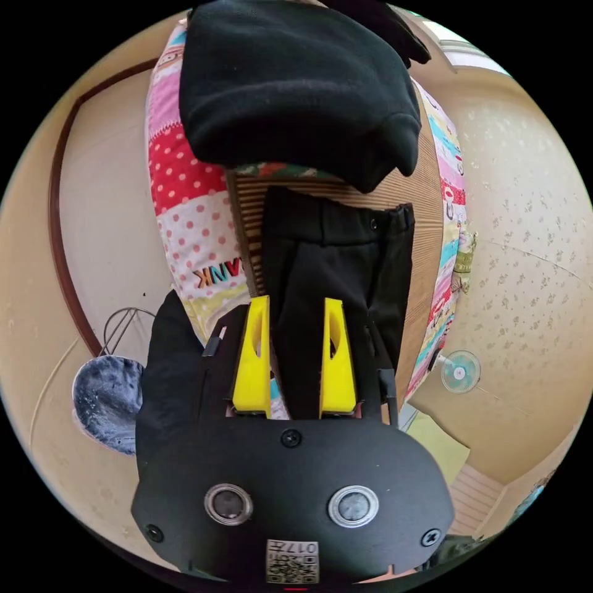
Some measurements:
The camera's distance to point (320,425) comes out to 4.8 centimetres.
The estimated depth of point (372,206) from the camera is 25.2 centimetres.
Looking through the camera, point (325,427) is about 4.8 centimetres away.
